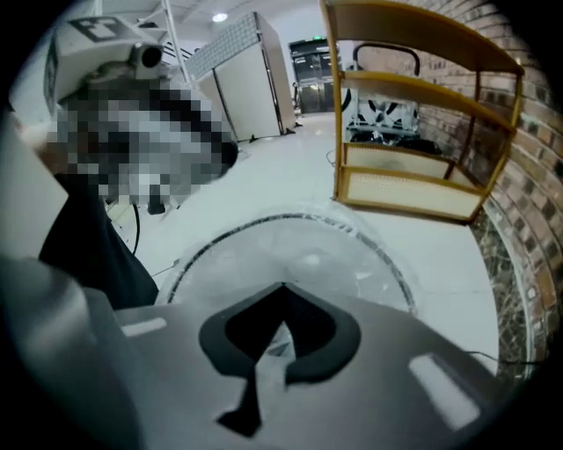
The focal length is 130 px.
the spot at pixel <354, 180> further from lens than the spot at pixel <234, 202>
True or false?
=> false
Which is nearer in depth, the spot at pixel <230, 183> or the spot at pixel <397, 220>?
=> the spot at pixel <397, 220>
Is it the case that the spot at pixel <216, 202> lies farther from the camera than the spot at pixel <241, 109>? True or false?
=> false
Is the separation between the spot at pixel <274, 121> and the camera under 300 centimetres? True or false?
=> true
How far from the spot at pixel <241, 109> is the spot at pixel <216, 202> (centimeters)? A rough figure will do. Write numbers in words.
=> one hundred seventy-two centimetres
Work out how far the spot at pixel <397, 220> is from the spot at pixel <234, 202>. Give it in centimeters. A rough figure will do. Write numbers in words.
=> seventy-seven centimetres
